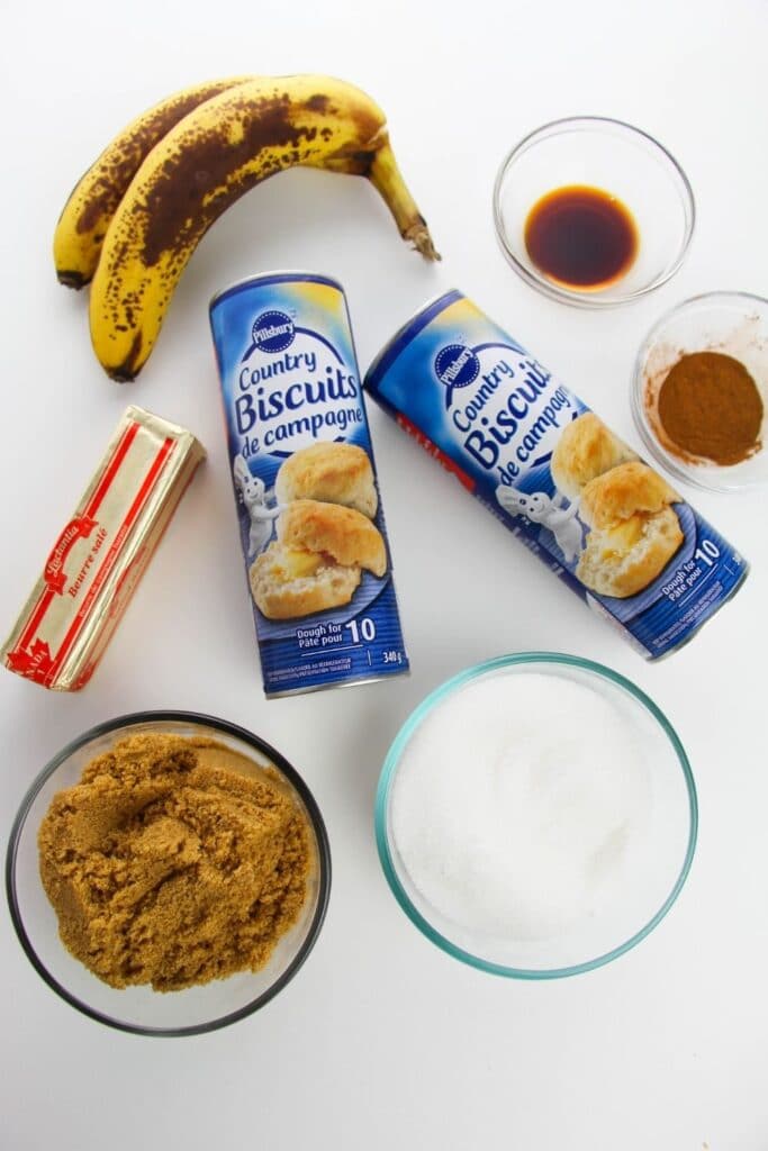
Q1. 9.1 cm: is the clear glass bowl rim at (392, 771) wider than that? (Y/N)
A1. Y

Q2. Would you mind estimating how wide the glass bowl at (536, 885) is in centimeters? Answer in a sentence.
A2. From the image, the width of the glass bowl at (536, 885) is estimated at 13.3 cm.

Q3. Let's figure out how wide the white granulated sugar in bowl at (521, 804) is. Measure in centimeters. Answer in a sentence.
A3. Width-wise, the white granulated sugar in bowl at (521, 804) comes in at 10.9 cm.

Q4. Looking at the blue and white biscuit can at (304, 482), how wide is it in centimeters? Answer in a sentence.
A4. The blue and white biscuit can at (304, 482) measures 5.8 cm across.

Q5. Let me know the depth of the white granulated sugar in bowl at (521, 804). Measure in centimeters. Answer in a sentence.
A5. In this image, the depth of the white granulated sugar in bowl at (521, 804) is roughly 49.0 cm.

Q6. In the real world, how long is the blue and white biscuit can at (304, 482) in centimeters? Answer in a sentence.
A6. The estimate for the length of the blue and white biscuit can at (304, 482) is 17.1 cm.

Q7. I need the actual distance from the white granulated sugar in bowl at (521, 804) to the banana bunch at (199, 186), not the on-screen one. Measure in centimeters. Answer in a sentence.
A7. As the crow flies, the white granulated sugar in bowl at (521, 804) to the banana bunch at (199, 186) is 29.6 cm.

